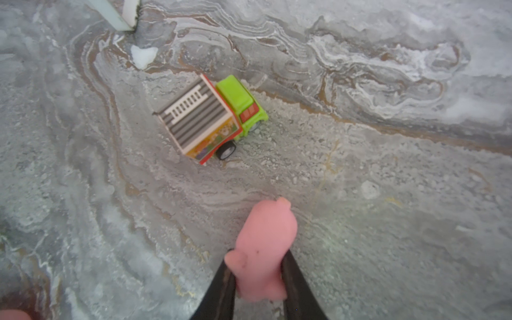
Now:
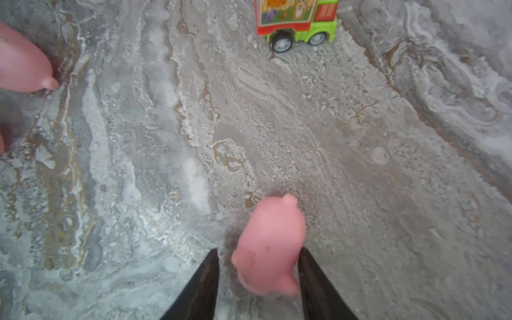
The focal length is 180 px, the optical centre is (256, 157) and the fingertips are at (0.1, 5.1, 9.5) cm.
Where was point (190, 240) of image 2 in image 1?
out of view
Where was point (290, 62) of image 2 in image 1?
[243, 158]
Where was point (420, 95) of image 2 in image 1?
[369, 111]
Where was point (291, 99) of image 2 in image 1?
[263, 191]
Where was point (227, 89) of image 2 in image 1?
[202, 221]
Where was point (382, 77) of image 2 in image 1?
[328, 117]
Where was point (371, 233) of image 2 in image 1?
[408, 270]
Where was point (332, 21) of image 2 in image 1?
[258, 111]
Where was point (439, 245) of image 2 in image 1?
[473, 237]
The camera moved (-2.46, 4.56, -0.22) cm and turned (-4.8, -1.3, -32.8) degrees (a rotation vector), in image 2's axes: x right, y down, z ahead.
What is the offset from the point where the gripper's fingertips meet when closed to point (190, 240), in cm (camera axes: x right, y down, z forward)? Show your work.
Match in image 1: out of view, so can't triangulate
Estimated depth ≈ 10.7 cm
Right of the camera ≈ -3.9 cm
Down from the camera ≈ 4.6 cm
Offset = (right, down, depth) − fingertips = (-3.9, 4.6, 10.7) − (0.1, 5.1, 9.5) = (-4.0, -0.5, 1.2) cm
Between the fingers? maybe
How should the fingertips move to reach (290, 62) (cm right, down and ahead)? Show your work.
Match in image 1: (243, 158)
Lens distortion: small, but non-square pixels can throw off triangulation
Estimated depth ≈ 11.8 cm
Right of the camera ≈ 2.3 cm
Down from the camera ≈ -5.8 cm
Offset = (right, down, depth) − fingertips = (2.3, -5.8, 11.8) − (0.1, 5.1, 9.5) = (2.2, -10.9, 2.3) cm
Between the fingers? no
